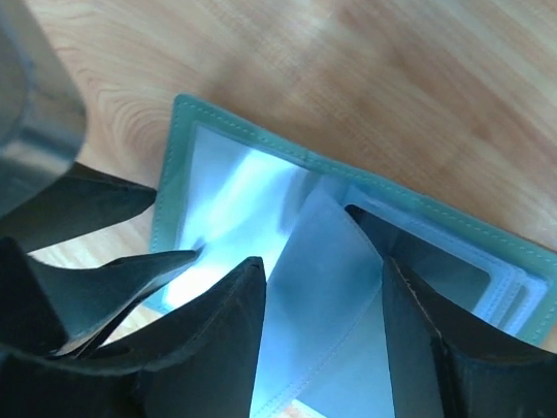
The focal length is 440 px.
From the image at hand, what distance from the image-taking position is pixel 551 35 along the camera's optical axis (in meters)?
0.125

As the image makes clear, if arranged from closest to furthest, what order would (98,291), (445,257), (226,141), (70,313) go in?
1. (70,313)
2. (98,291)
3. (445,257)
4. (226,141)

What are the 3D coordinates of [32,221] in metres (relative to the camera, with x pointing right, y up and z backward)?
(-0.080, -0.004, -0.153)

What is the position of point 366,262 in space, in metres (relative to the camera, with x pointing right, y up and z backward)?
(0.031, -0.019, -0.151)

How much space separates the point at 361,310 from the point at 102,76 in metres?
0.149

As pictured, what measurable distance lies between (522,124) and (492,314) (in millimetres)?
65

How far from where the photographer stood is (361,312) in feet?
0.503

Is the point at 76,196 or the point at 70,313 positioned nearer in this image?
the point at 70,313

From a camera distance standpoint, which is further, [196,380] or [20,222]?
[20,222]

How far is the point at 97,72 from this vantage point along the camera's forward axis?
0.202 m

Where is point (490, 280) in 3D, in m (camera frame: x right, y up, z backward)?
(0.072, -0.024, -0.143)

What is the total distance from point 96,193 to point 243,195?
0.053 metres

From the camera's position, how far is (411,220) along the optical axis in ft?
0.496

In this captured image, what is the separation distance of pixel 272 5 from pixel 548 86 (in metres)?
0.098

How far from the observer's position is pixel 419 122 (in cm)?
14.8

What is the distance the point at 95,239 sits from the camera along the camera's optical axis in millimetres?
227

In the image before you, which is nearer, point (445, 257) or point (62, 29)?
point (445, 257)

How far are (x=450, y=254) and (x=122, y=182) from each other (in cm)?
12.2

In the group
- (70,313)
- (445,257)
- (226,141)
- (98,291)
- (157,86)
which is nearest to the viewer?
(70,313)

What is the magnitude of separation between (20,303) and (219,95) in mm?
119

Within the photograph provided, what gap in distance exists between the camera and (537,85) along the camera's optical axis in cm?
13.0

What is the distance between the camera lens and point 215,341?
0.086 metres

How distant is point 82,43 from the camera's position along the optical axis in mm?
202
